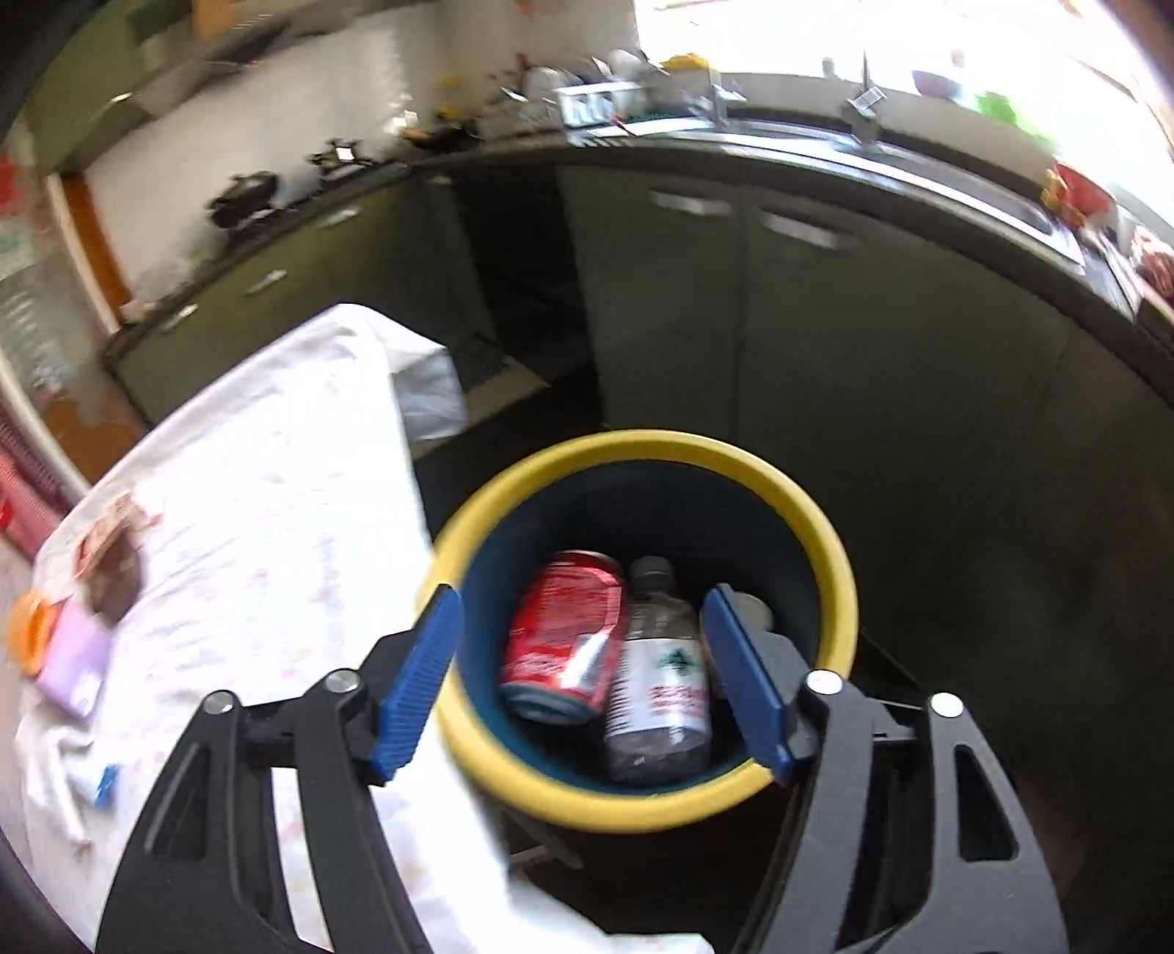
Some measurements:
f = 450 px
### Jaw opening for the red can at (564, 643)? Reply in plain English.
The red can at (564, 643): about 72 millimeters.

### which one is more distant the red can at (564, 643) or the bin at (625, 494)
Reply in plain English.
The bin sits farther back.

